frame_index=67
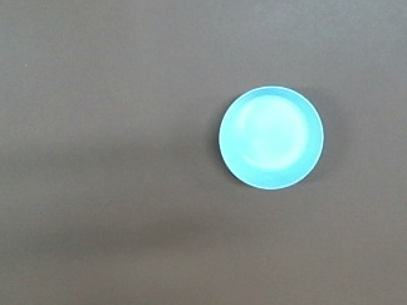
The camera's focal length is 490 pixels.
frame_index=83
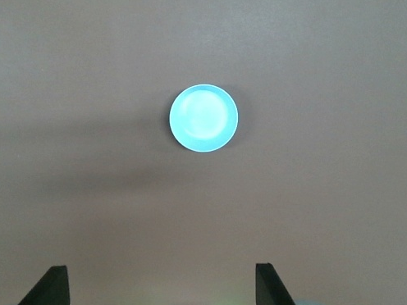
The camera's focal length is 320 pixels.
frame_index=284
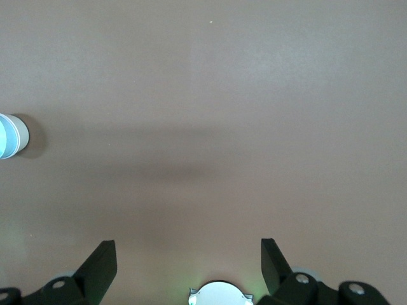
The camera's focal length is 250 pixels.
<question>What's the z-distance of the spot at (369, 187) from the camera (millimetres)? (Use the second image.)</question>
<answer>~644 millimetres</answer>
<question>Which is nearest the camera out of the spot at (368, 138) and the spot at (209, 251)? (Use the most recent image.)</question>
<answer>the spot at (368, 138)</answer>
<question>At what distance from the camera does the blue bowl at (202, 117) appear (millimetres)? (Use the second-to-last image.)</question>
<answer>~594 millimetres</answer>
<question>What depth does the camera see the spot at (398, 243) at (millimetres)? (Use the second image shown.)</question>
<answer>~679 millimetres</answer>
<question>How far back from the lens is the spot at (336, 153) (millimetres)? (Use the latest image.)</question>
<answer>~581 millimetres</answer>
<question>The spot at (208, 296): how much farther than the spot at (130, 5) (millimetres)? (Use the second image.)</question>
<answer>~163 millimetres</answer>
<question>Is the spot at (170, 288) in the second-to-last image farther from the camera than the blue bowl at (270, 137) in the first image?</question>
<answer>yes</answer>
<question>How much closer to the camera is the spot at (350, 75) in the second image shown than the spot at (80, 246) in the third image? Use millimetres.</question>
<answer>159 millimetres</answer>
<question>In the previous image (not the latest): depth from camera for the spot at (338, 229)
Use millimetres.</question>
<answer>~667 millimetres</answer>
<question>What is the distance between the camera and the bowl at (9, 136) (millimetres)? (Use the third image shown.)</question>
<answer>~590 millimetres</answer>
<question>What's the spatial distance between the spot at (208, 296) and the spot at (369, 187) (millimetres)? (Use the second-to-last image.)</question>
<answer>~408 millimetres</answer>
